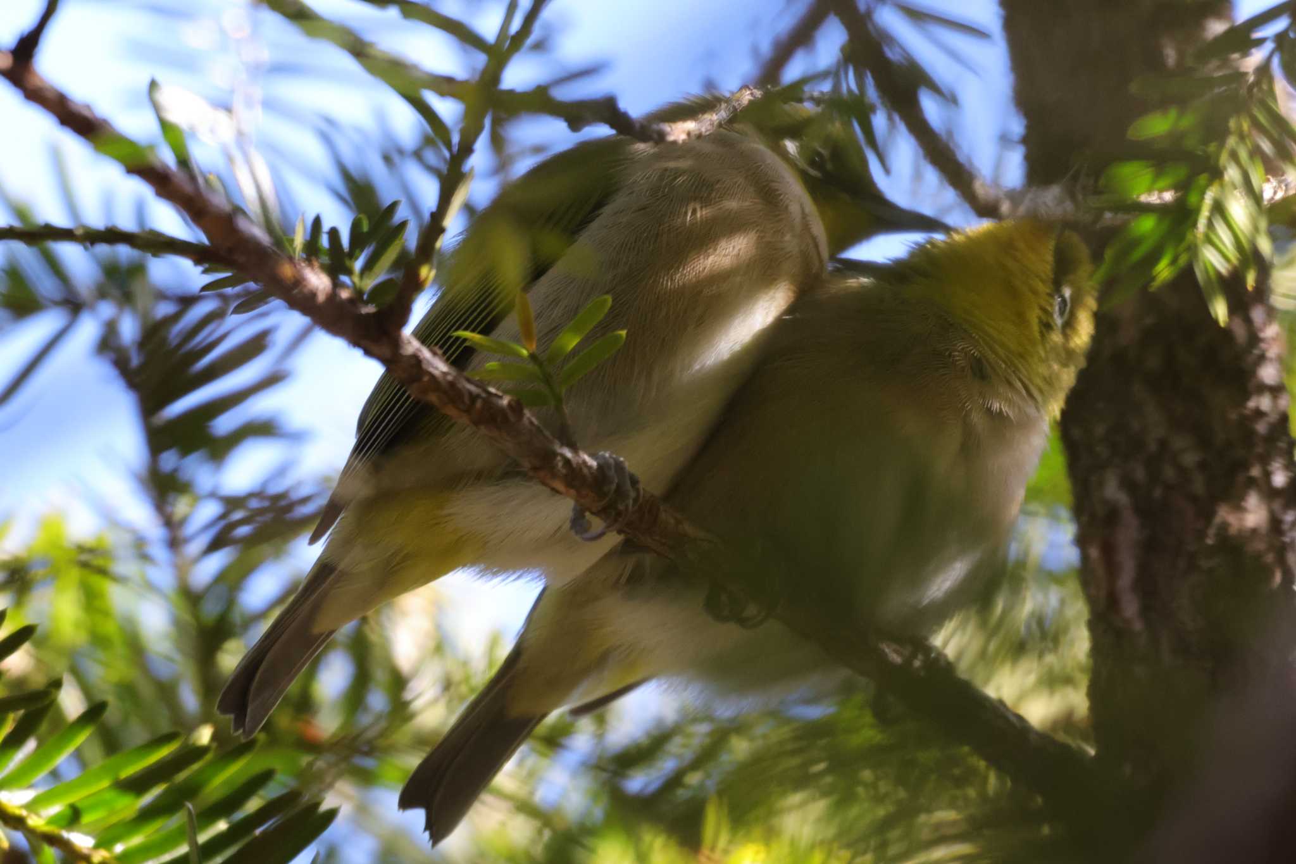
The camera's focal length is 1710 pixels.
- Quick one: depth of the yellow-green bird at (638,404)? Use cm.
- The z-distance from the camera to the yellow-green bird at (638,404) is 19.9 centimetres.
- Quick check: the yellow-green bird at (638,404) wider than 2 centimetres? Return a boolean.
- true
